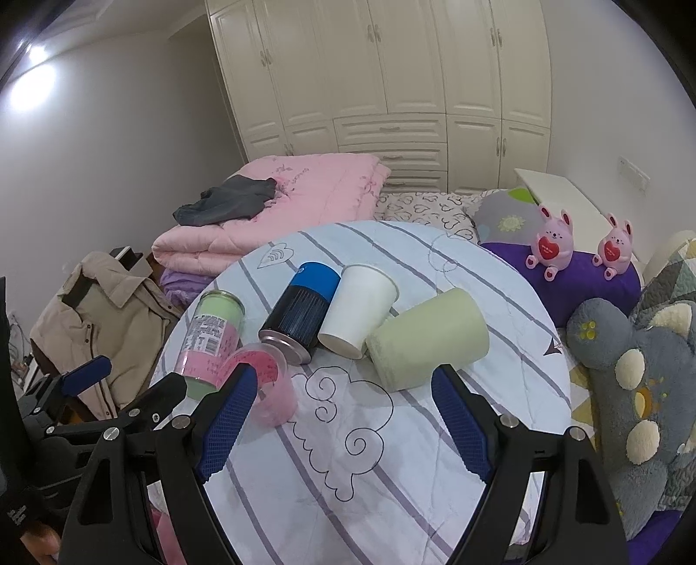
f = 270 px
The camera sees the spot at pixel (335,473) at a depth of 20.3 cm.
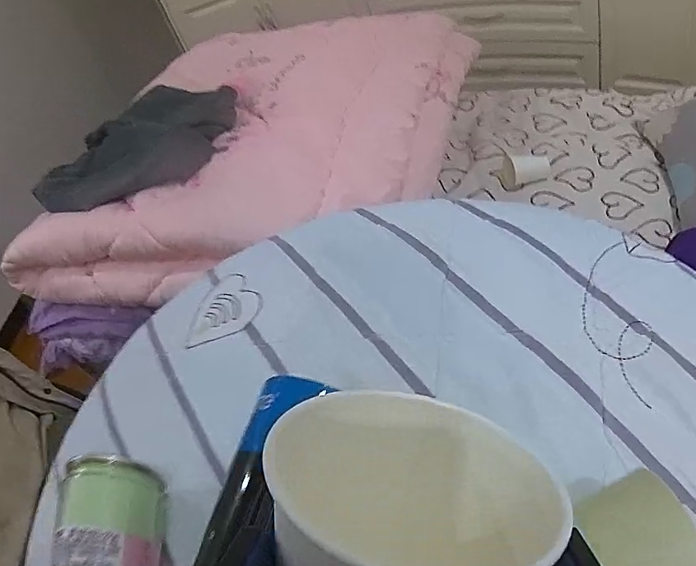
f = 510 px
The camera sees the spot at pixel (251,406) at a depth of 31.3 cm.
